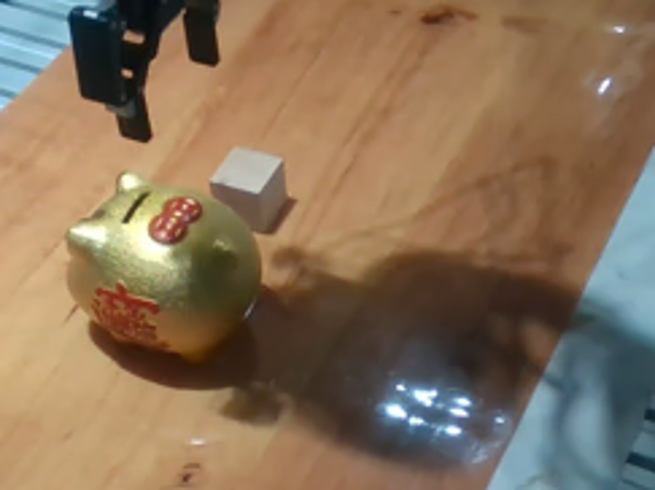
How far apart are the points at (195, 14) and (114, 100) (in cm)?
11.8
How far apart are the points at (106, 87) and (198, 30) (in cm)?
12.0
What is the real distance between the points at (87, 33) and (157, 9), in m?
0.050
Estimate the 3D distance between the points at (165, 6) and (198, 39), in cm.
9.0
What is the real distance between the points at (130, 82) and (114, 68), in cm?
2.6
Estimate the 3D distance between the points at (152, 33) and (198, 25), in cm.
8.7
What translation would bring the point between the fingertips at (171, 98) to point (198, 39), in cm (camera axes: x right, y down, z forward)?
1.7, -4.3, 1.1
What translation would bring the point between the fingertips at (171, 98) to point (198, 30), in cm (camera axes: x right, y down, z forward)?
1.8, -4.7, 0.6
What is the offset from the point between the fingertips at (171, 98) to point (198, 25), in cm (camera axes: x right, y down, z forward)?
1.8, -5.0, 0.2
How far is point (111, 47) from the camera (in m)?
0.732
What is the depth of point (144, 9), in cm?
75.3
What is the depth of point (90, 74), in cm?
75.6
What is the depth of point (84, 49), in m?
0.738
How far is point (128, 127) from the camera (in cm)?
79.3
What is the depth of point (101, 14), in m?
0.723
